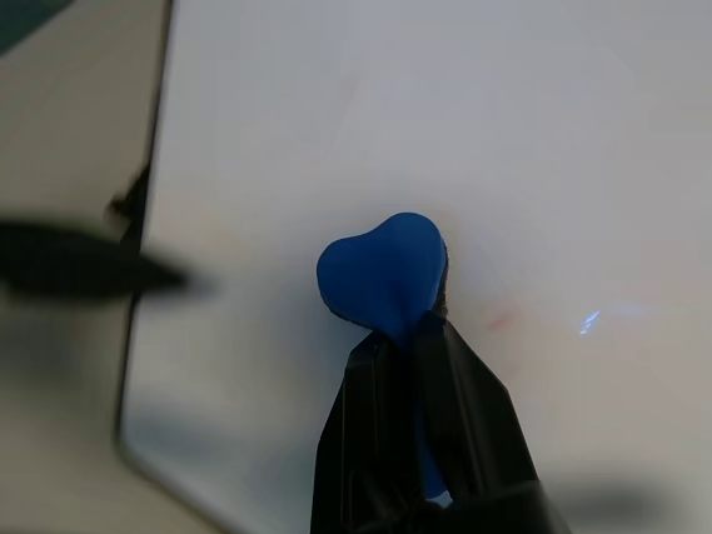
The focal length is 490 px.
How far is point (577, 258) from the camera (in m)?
0.153
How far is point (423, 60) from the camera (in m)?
0.172
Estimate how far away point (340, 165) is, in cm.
18.7
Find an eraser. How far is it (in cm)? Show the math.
Pixel: (382, 268)
Opposite edges: (357, 324), (408, 212)
Span in the image = sqrt((408 - 357)**2 + (324 - 212)**2) = 123 px
Physical span ~ 3.4 cm
Depth = focal length * physical span / span in the image = 490 * 3.4 / 123 = 13.5 cm
